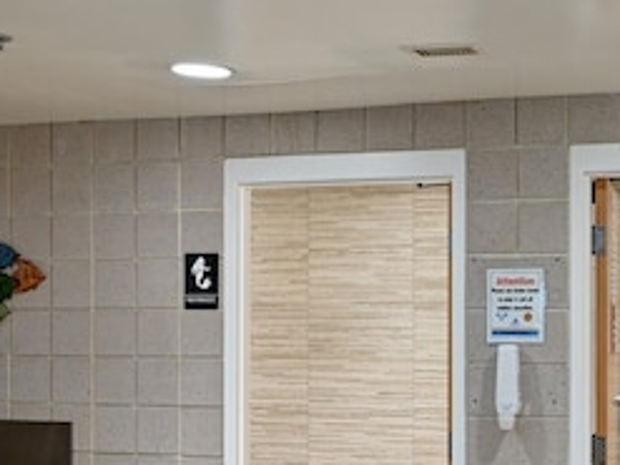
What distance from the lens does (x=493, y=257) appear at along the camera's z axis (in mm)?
4637

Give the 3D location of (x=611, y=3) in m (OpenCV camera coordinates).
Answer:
(0.74, -0.56, 3.22)

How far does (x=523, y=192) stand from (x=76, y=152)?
1810 mm

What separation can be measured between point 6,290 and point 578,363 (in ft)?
7.59

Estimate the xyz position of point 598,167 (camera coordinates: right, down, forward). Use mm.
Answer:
(1000, -226, 4526)

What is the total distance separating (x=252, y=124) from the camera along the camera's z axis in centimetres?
502

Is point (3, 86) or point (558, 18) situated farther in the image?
point (3, 86)

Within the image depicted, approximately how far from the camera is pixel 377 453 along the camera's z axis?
647 centimetres

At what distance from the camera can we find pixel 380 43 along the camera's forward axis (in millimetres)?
3725

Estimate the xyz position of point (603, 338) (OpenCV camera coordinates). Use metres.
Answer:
(1.05, 0.37, 4.61)

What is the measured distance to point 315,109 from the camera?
4.90 m

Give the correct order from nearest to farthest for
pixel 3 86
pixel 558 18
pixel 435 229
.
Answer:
pixel 558 18 → pixel 3 86 → pixel 435 229

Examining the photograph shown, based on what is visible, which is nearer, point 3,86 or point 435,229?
point 3,86

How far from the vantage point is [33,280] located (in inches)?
209

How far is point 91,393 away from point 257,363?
1.68 m

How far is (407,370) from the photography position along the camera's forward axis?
6.42m

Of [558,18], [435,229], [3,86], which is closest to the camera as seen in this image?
[558,18]

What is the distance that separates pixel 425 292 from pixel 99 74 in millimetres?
2598

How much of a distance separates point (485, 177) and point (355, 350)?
207 centimetres

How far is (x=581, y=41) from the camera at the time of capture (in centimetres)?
367

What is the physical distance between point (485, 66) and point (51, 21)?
133 centimetres

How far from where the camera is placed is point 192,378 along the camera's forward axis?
5053mm

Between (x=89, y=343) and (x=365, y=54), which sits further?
(x=89, y=343)
